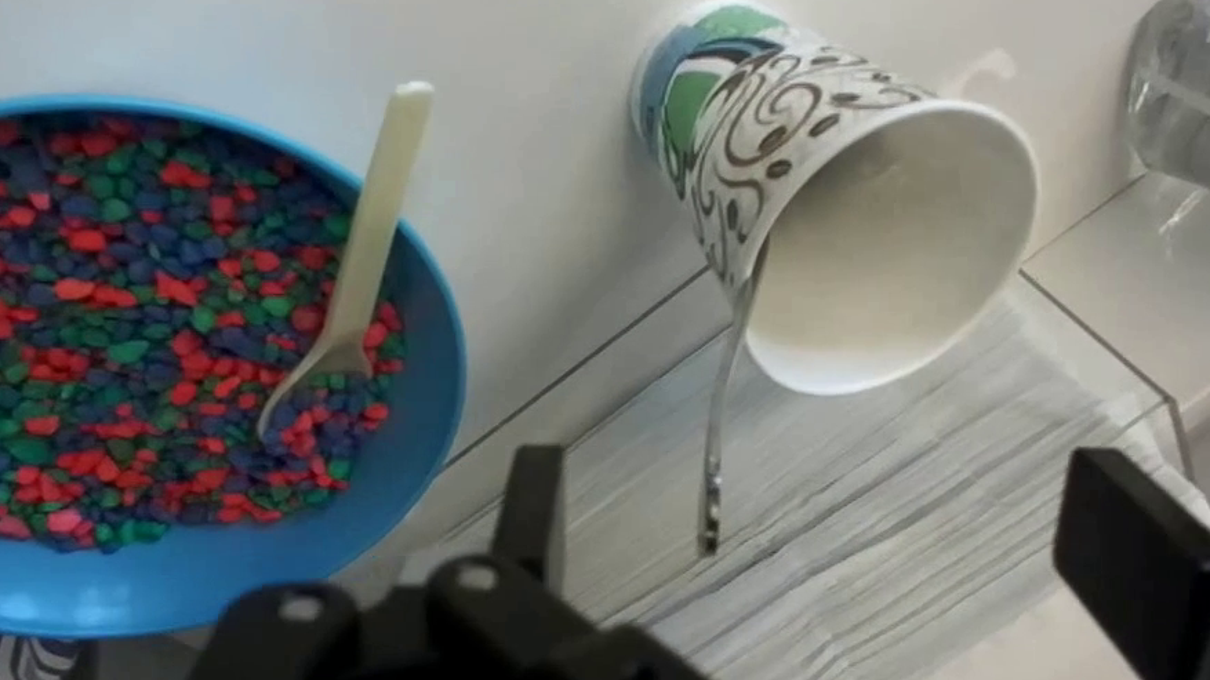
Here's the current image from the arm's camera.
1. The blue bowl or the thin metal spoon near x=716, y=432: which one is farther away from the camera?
thin metal spoon
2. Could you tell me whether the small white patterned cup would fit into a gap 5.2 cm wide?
No
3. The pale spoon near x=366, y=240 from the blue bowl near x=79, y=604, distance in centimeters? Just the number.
15.4
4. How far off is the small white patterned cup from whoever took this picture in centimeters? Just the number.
25.9
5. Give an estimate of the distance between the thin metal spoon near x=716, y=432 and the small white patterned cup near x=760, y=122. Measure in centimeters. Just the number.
14.1
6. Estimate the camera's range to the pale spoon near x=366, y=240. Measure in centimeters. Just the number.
25.0
